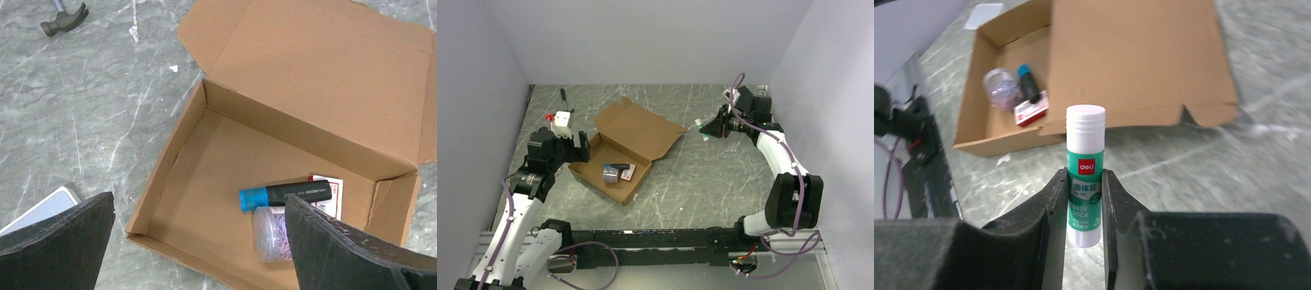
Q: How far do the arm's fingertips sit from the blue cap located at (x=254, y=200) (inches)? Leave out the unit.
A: 7.9
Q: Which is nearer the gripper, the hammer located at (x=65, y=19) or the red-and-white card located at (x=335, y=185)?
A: red-and-white card
